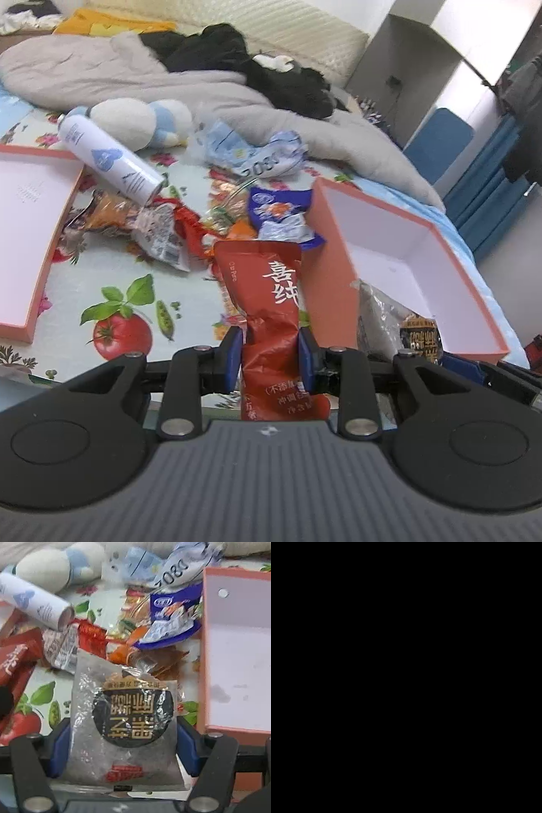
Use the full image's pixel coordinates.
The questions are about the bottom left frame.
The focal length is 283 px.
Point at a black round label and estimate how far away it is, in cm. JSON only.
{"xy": [125, 713], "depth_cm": 12.8}
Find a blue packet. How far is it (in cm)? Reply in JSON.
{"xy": [171, 618], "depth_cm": 43.6}
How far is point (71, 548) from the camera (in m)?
0.65
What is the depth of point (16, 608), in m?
0.58
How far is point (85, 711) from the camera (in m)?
0.13
